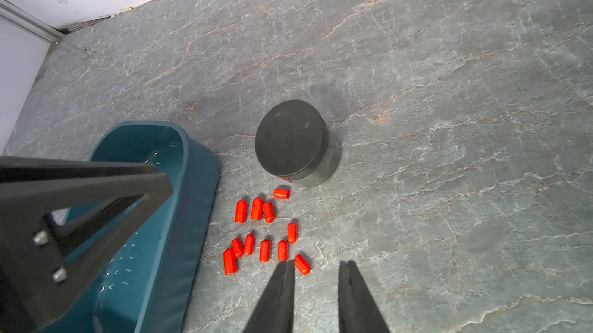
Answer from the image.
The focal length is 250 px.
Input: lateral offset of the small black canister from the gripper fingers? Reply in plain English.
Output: Compared with the fingertips, the small black canister sits off to the side by 1.5 cm to the left.
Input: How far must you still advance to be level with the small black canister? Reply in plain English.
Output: The approach depth from the fingertips to the small black canister is about 12.7 cm.
